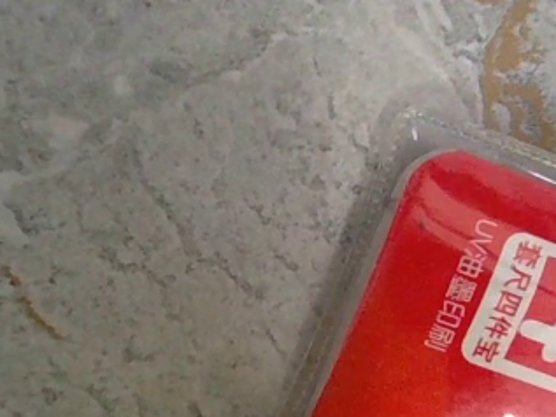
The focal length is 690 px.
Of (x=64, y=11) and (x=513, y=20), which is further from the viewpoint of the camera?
(x=513, y=20)

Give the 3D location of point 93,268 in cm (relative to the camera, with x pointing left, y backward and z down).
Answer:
(2.0, -7.2, 0.6)

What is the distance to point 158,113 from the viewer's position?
0.231 feet

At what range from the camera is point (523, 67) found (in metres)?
0.09

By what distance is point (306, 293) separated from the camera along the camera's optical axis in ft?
0.28

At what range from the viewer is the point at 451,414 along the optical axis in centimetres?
8.4

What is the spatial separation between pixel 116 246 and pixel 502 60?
5.2 cm

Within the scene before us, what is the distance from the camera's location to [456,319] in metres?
0.08

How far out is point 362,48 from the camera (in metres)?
0.08

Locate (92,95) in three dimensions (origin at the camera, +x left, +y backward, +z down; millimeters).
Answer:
(18, -67, -11)

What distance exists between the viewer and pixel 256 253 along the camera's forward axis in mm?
80

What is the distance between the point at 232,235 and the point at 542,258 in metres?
0.04

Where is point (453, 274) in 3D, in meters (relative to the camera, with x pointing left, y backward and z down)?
(-0.020, -0.082, 0.008)

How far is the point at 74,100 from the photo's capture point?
0.217 feet

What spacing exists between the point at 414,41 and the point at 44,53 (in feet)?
0.14

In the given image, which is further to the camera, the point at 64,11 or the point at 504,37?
the point at 504,37

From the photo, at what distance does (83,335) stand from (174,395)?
0.01 metres

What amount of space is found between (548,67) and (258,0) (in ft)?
0.14

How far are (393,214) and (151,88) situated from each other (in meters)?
0.03

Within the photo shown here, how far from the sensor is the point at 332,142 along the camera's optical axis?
0.08 metres
